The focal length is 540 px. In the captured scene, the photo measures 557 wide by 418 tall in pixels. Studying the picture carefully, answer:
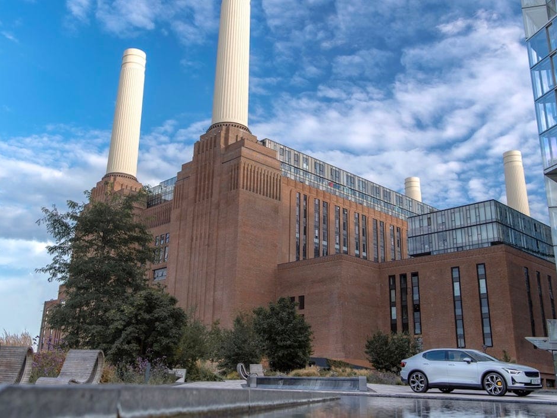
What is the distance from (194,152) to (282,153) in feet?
46.3

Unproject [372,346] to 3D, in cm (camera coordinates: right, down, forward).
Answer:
(630, 927, 3632)

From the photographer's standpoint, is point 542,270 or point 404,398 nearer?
point 404,398

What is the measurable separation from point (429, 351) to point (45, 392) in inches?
635

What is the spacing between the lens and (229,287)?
5985 cm

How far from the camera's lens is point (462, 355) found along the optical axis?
15.6 m

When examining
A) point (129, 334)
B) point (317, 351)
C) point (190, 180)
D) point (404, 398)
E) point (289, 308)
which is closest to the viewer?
point (404, 398)

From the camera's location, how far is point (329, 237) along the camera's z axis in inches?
2980

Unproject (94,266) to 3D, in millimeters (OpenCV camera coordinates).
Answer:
(-9671, 3012, 27958)

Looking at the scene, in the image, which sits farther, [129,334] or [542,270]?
[542,270]

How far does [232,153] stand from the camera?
66191 millimetres

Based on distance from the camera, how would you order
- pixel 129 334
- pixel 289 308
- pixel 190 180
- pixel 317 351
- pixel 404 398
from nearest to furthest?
pixel 404 398
pixel 129 334
pixel 289 308
pixel 317 351
pixel 190 180

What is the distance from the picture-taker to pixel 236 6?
78.7m

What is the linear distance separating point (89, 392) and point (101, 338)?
2270 centimetres

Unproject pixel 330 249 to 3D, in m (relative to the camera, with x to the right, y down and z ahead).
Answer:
(7.25, 5.61, 75.26)

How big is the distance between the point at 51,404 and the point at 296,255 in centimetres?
6791

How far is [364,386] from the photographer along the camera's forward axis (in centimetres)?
1638

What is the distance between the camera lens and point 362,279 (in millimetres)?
60970

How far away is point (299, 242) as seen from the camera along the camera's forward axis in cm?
7065

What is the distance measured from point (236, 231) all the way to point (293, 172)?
2110 cm

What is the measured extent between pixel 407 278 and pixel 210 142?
1185 inches

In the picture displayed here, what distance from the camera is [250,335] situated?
29971 mm

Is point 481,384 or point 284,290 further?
point 284,290
